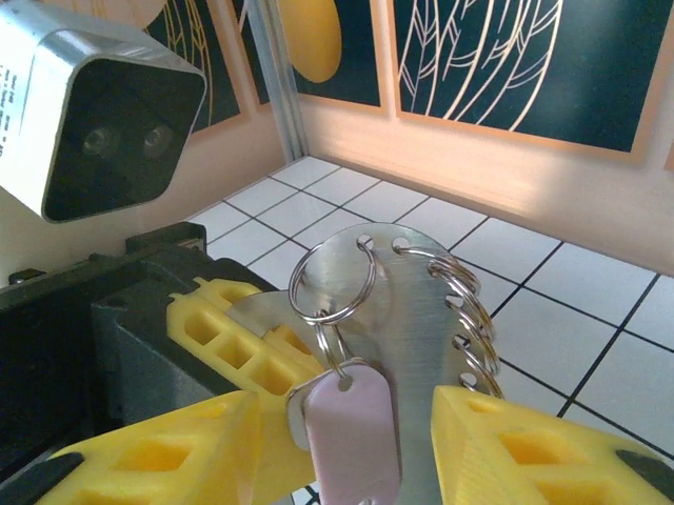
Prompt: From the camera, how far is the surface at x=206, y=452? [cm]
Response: 6.4 centimetres

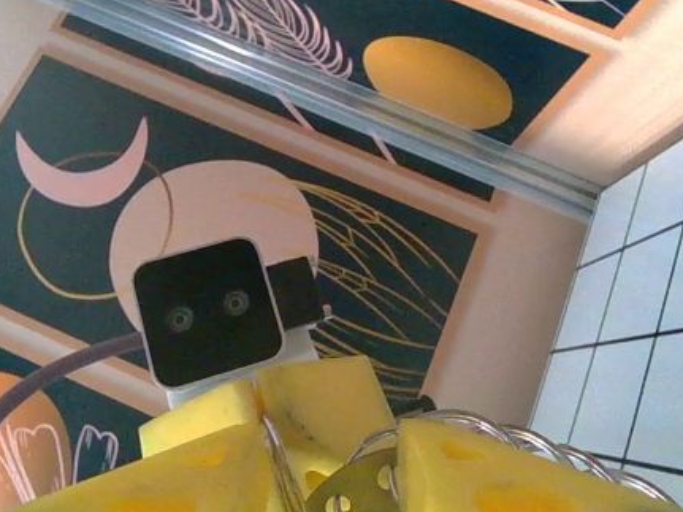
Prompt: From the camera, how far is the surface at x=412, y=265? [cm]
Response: 76.9 centimetres

